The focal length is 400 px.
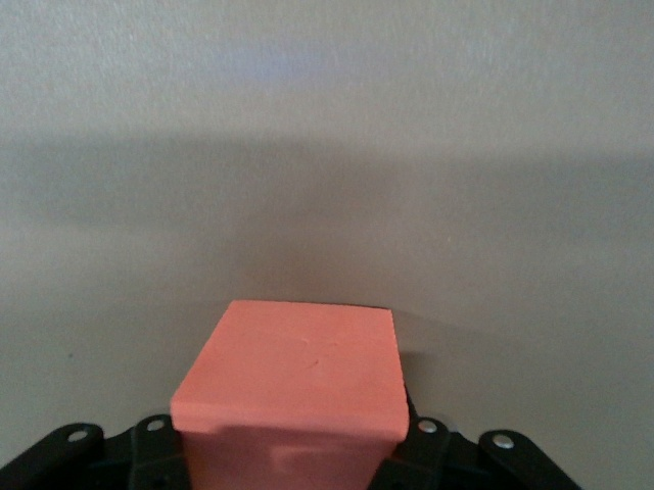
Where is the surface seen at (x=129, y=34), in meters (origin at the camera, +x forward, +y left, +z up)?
(0.125, 0.064, 0.069)

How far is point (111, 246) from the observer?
0.150 metres

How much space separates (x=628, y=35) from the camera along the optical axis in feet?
0.385

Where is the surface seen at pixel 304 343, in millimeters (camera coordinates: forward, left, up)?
(126, 8, -30)

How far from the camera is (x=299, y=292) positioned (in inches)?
6.01

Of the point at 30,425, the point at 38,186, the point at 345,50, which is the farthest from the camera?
the point at 30,425

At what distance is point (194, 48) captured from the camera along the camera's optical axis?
0.125 metres

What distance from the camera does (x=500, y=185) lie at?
13.5 centimetres

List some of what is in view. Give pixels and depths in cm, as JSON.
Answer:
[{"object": "orange-red block", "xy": [291, 383], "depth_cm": 10.9}]

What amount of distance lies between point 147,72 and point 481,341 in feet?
0.507

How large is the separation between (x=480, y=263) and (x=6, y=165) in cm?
17.6

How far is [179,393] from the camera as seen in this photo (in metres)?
0.105

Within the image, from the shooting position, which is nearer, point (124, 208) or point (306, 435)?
point (306, 435)

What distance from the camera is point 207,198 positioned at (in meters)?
0.142

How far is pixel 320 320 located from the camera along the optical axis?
14.0 centimetres

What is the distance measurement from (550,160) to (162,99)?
13.0 cm

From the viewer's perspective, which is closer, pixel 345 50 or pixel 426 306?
pixel 345 50
